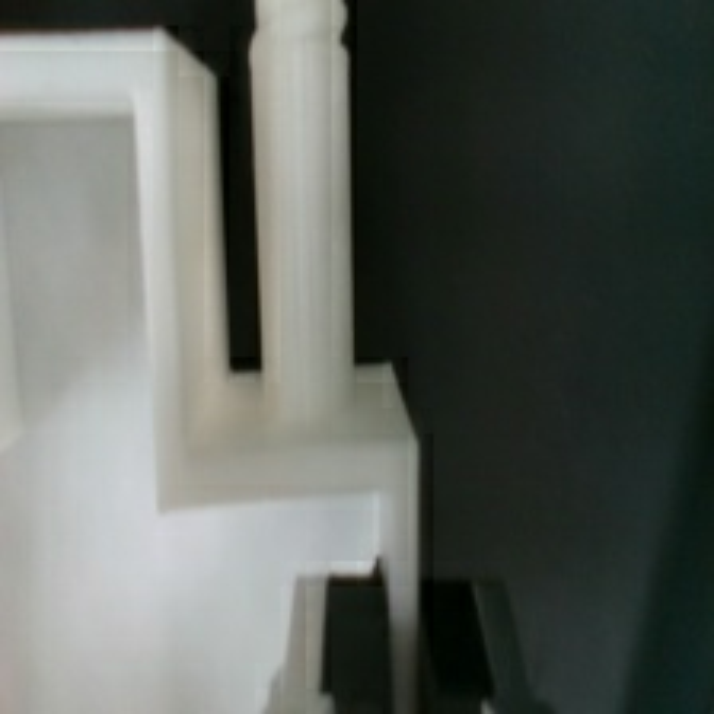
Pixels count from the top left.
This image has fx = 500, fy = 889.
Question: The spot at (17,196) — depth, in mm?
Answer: 100

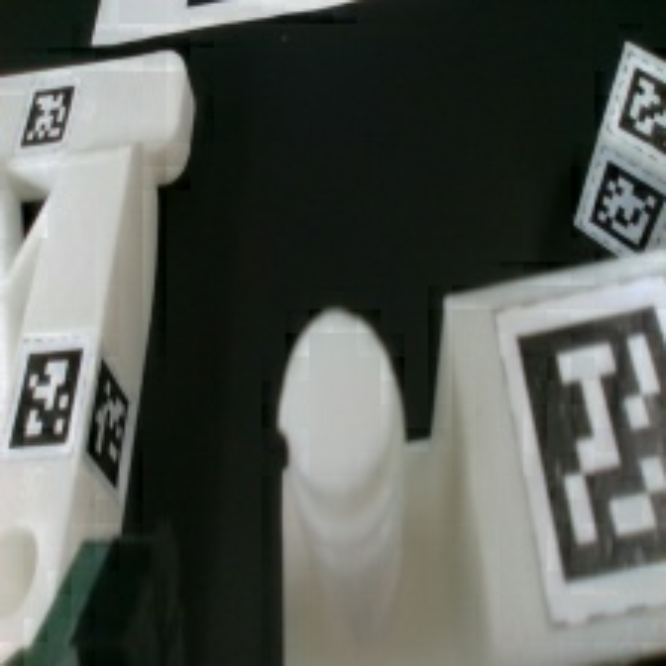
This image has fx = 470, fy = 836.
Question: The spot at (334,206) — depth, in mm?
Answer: 206

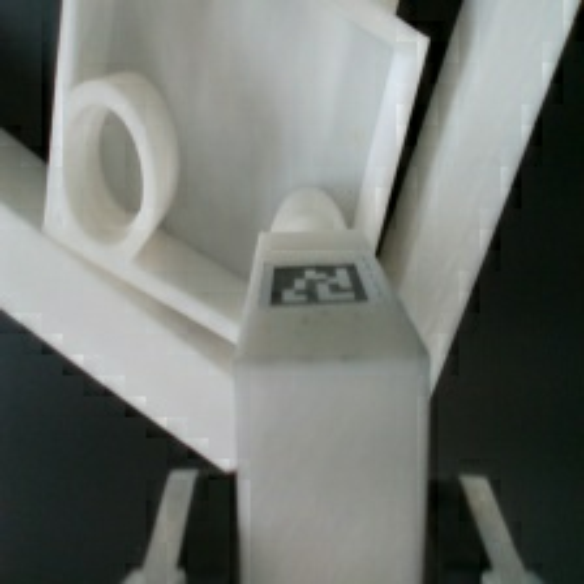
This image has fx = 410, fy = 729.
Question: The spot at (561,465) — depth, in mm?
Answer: 186

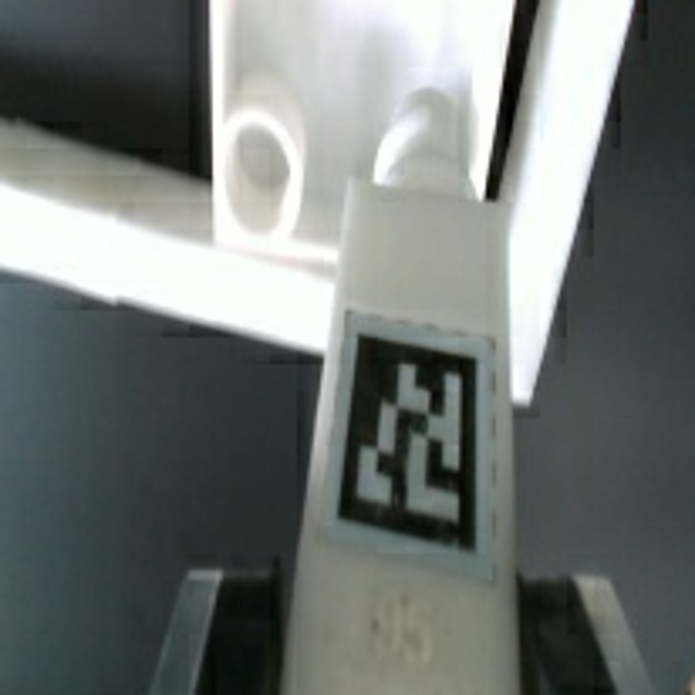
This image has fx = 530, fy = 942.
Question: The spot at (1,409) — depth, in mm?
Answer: 267

